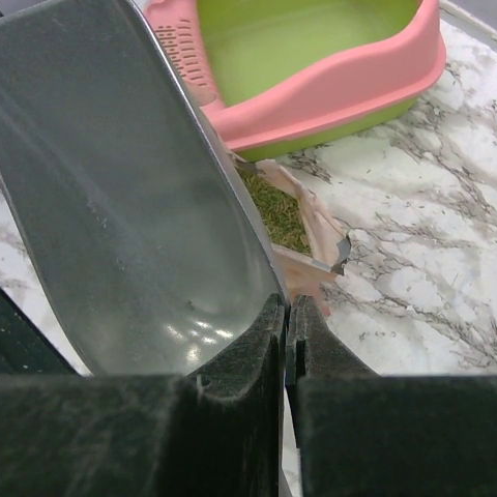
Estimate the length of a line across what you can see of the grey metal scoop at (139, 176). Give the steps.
Real span ≈ 7.1 cm
Edges: (19, 226), (219, 143)
Apparent span = √((219 - 19)² + (226 - 143)²) = 217 px
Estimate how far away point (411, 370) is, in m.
0.46
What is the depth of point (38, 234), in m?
0.14
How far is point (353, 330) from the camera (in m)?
0.47
